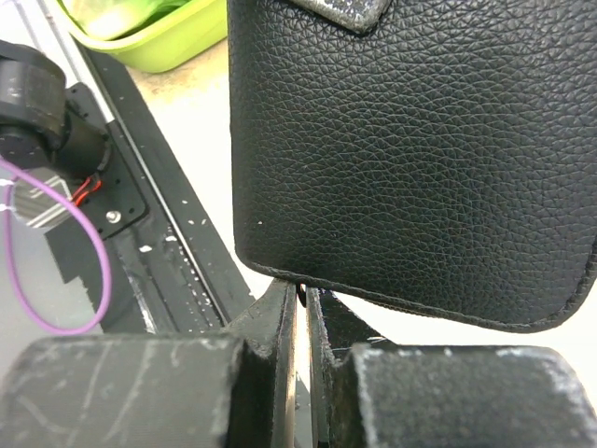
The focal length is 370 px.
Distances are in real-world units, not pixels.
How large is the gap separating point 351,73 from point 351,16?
0.041 ft

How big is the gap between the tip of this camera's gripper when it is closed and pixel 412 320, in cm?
21.7

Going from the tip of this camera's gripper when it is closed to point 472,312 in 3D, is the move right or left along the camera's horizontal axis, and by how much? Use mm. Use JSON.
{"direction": "right", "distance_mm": 48}

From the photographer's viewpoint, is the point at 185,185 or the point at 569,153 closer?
the point at 569,153

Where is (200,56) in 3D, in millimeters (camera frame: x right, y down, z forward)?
(-126, -206, 433)

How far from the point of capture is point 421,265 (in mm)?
102

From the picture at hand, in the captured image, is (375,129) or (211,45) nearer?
(375,129)

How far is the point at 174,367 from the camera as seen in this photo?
0.105 feet

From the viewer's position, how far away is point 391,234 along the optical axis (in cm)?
10.1

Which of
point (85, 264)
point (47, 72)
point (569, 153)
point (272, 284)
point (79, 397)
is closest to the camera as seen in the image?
point (79, 397)

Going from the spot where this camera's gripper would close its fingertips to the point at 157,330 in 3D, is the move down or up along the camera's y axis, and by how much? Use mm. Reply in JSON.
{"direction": "down", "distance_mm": 82}

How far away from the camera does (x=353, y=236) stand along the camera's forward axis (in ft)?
0.342

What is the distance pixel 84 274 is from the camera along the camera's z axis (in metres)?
0.385

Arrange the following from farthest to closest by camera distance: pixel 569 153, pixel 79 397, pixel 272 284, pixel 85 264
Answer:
pixel 85 264
pixel 272 284
pixel 569 153
pixel 79 397

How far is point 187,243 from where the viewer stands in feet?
1.257

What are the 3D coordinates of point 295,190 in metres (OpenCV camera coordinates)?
(-0.003, -0.011, 0.104)

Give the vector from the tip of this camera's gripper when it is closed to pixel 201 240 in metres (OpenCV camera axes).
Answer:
(-0.107, -0.007, 0.232)

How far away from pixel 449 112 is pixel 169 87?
42.0cm

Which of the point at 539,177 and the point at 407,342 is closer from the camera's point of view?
the point at 539,177

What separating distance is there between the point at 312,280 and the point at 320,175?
1.29 inches

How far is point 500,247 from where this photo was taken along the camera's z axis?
0.307 ft

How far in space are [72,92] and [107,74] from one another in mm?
47

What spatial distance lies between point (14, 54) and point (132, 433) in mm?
375

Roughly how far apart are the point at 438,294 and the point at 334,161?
4.7 centimetres

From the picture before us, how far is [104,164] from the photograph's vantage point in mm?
402

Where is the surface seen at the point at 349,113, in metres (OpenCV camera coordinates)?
(0.011, -0.029, 0.093)

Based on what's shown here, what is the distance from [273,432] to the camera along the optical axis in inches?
2.60
